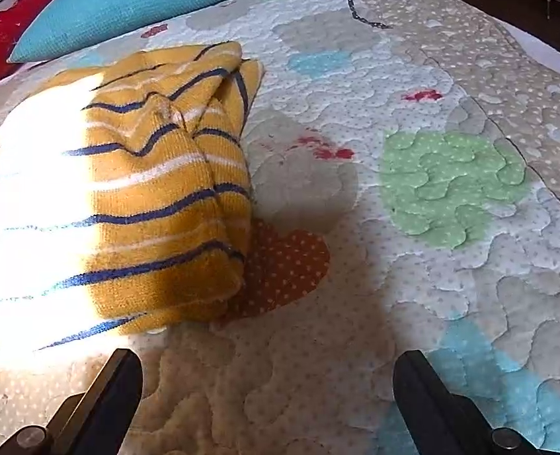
Distance from the spot at (556, 128) to the spot at (371, 183)? Report lengths in mm.
131 millimetres
How far is the spot at (371, 183) from where the picture was taken? Report lengths in mm.
202 millimetres
How far into the scene is the spot at (556, 128), counting from the camera? Report lengths in mm.
204 millimetres
Pick the farther one: the spot at (140, 211) or the spot at (180, 121).
The spot at (180, 121)
Between the spot at (508, 141) and the spot at (33, 377), which is further from where the shot was taken?
The spot at (508, 141)
Where along the depth axis is the spot at (327, 213), counting from the camera? Report lengths in mm.
193 millimetres
What's the 3D distance the spot at (327, 213) to the spot at (180, 121)? Report lengths in mm.
90 millimetres
Give an estimate of the distance between the spot at (140, 211) and the spot at (508, 141). Report lengths in mm.
200 millimetres
